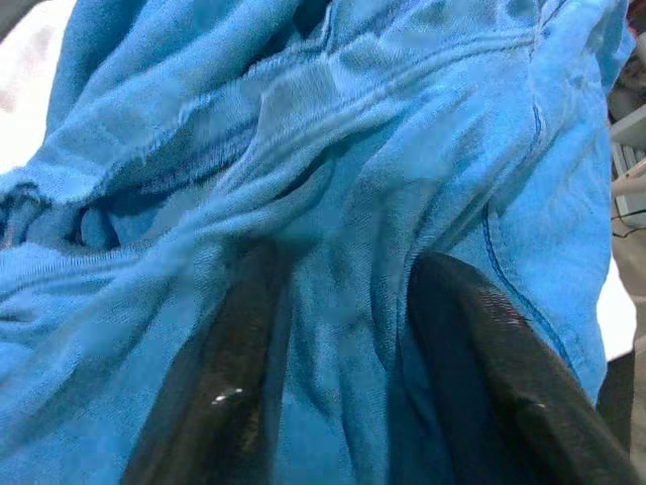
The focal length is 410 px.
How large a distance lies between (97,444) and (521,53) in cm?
14.0

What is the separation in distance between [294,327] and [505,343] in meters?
0.05

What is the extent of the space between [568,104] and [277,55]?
0.09m

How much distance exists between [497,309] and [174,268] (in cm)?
6.7

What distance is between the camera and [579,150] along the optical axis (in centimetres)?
13.4

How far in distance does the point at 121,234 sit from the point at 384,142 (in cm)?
7.2

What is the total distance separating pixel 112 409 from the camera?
8.9 cm

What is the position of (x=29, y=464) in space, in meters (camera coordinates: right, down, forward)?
(-0.060, 0.045, 0.084)

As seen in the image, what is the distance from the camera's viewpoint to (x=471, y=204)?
105 millimetres

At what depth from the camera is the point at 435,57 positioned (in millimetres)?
102

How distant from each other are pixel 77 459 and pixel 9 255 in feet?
0.18

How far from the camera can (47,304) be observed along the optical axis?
9.8cm

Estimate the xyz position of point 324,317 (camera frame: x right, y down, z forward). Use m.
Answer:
(0.000, 0.018, 0.100)

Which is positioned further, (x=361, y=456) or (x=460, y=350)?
(x=361, y=456)

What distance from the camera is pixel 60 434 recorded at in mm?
87

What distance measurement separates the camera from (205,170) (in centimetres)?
10.3

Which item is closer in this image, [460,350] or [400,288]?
[460,350]

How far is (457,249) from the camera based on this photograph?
109mm

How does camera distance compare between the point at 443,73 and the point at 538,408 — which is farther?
the point at 443,73

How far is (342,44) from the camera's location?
0.10 metres

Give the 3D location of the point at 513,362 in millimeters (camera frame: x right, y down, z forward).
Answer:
(28, 18, 62)
